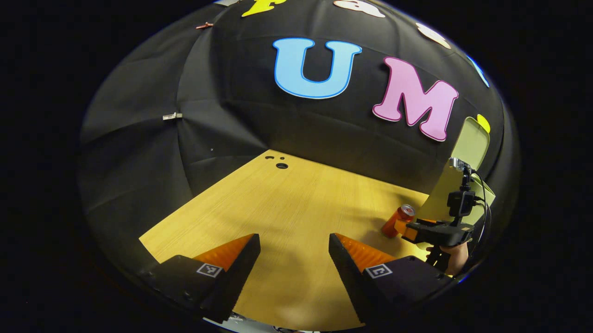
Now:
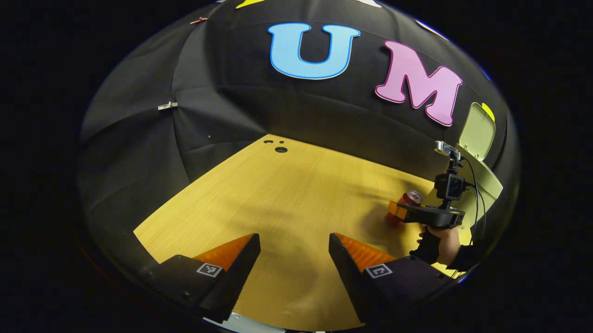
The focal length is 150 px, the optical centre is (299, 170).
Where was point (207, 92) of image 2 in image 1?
[212, 105]
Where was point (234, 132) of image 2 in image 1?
[236, 147]
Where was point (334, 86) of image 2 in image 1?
[334, 106]
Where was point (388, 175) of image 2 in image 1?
[383, 190]
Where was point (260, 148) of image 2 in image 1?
[261, 163]
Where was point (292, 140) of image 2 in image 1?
[292, 156]
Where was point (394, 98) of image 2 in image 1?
[390, 117]
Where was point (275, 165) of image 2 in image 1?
[277, 180]
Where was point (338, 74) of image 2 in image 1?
[338, 94]
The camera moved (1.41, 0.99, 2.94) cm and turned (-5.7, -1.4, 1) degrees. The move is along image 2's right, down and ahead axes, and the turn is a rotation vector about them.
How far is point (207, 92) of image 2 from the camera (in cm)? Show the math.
In image 1: (212, 105)
Lens distortion: too large to triangulate
Depth ≈ 49.6 cm
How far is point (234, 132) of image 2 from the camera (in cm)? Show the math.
In image 1: (236, 147)
Lens distortion: too large to triangulate
Depth ≈ 69.0 cm
